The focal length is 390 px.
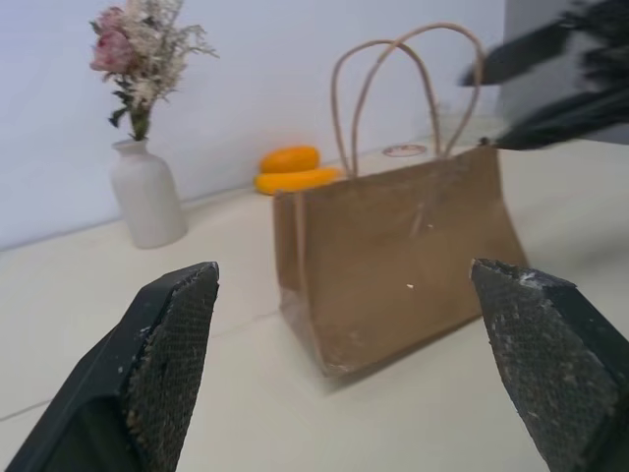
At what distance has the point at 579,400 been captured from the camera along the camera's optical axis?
6.3 centimetres

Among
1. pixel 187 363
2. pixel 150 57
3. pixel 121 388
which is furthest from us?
pixel 150 57

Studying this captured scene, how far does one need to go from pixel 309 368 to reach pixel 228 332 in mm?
89

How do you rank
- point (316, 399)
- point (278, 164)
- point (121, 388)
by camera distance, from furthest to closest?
point (278, 164), point (316, 399), point (121, 388)

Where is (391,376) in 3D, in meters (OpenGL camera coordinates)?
(0.053, -0.093, -0.261)

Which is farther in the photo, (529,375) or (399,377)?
(399,377)

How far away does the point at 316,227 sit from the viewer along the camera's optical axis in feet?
0.87

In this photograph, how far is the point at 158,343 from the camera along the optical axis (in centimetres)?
6.6

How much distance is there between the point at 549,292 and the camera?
72mm

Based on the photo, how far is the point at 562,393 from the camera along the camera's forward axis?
0.219ft

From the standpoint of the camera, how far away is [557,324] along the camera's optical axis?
0.07 metres

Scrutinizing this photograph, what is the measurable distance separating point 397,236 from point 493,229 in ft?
0.33

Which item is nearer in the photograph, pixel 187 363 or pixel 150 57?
pixel 187 363

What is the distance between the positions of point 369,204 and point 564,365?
0.713ft

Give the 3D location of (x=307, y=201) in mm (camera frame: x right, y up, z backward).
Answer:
(-4, 25, -258)

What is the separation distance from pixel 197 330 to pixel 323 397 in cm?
19.0

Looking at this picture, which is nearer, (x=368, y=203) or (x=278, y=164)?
(x=368, y=203)

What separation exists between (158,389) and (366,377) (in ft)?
0.72

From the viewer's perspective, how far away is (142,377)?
6.1cm

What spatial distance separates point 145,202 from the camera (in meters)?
0.51

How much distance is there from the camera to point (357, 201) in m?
0.27

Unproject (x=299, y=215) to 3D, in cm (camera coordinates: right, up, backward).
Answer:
(-0.9, 1.5, -25.9)

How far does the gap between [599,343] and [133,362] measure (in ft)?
0.24
